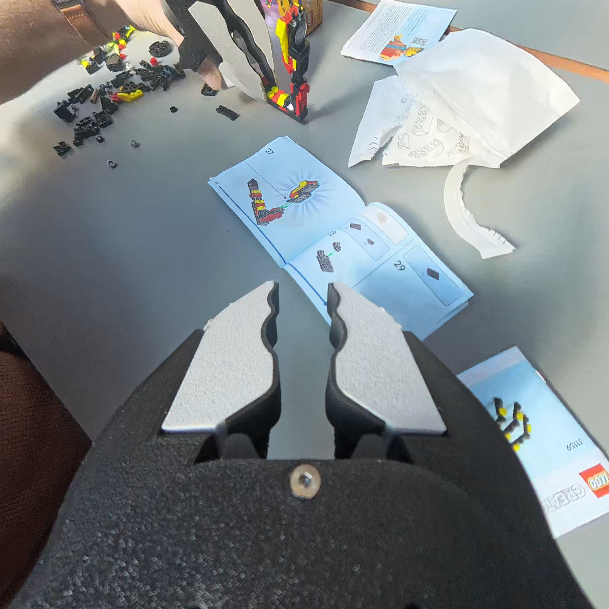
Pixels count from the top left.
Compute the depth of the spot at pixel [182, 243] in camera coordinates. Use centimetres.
about 25.7 cm
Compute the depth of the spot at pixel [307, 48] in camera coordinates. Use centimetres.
about 22.8 cm
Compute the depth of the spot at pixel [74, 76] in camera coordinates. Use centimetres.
about 37.2 cm
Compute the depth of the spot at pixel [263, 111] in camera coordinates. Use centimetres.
about 30.8 cm
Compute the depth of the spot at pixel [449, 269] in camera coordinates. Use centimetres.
about 21.9 cm
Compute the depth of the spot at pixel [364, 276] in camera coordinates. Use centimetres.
about 20.7 cm
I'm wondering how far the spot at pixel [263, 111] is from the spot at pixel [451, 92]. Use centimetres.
about 20.4 cm
